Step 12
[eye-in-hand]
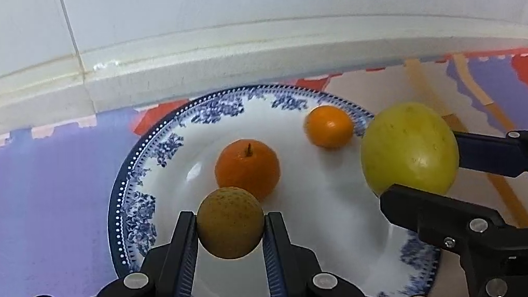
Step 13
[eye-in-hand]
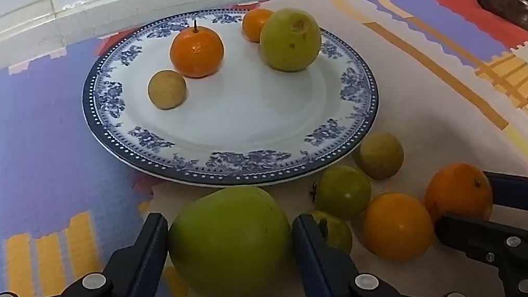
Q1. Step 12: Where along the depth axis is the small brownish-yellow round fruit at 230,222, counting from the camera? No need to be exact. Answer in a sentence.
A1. It's about 108 mm away.

